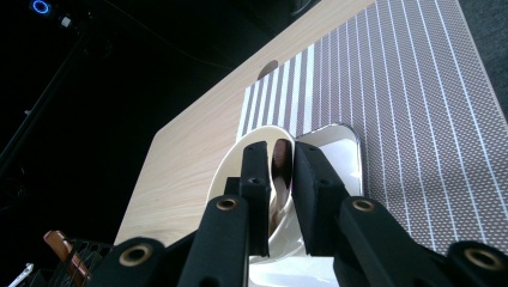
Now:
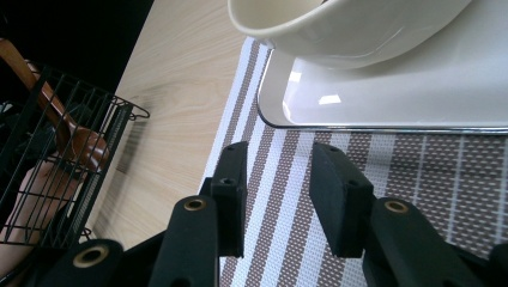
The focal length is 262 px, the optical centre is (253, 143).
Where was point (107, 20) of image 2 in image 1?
[107, 155]
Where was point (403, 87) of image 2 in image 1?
[304, 264]
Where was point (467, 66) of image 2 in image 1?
[327, 256]
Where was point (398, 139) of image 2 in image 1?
out of view
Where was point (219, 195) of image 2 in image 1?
on the gripper
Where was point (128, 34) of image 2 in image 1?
[126, 162]
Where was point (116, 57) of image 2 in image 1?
[115, 185]
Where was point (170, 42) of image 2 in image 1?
[166, 190]
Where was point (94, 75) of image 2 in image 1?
[94, 205]
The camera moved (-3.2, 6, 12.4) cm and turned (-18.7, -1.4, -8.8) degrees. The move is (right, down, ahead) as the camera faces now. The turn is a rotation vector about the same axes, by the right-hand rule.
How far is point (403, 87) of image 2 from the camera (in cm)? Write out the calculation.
In image 1: (304, 264)
Lens distortion: small
Without the rotation = (304, 264) rotated by (18.7, 1.4, 8.8) degrees = (294, 178)
Disparity in x = 294 - 403 = -109 px
Pixels from centre = 294 - 253 = 41 px
Depth = (focal length * move right - pixels from centre * move ahead) / disparity = (262 * (-3.2) - 41 * 12.4) / (-109) = (-838.4 - 508.4) / (-109) = -1346.8 / (-109) = 12.4 cm
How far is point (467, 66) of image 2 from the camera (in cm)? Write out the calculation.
In image 1: (327, 256)
Lens distortion: small
Without the rotation = (327, 256) rotated by (18.7, 1.4, 8.8) degrees = (317, 174)
Disparity in x = 317 - 467 = -150 px
Pixels from centre = 317 - 253 = 64 px
Depth = (focal length * move right - pixels from centre * move ahead) / disparity = (262 * (-3.2) - 64 * 12.4) / (-150) = (-838.4 - 793.6) / (-150) = -1632 / (-150) = 10.9 cm
